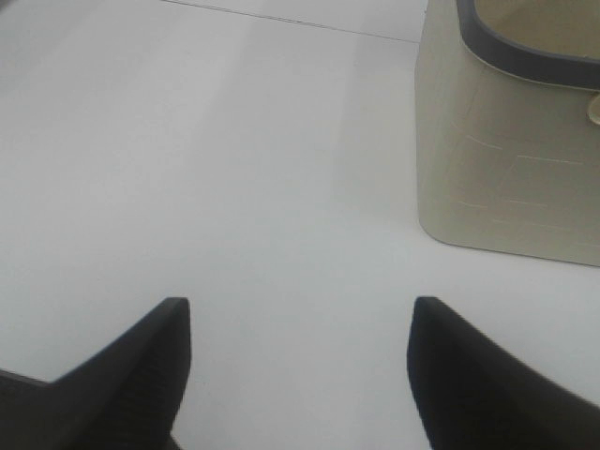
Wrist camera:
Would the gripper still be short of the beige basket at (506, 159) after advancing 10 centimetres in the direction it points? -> yes
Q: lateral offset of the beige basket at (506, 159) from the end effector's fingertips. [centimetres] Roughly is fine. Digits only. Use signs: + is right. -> +15
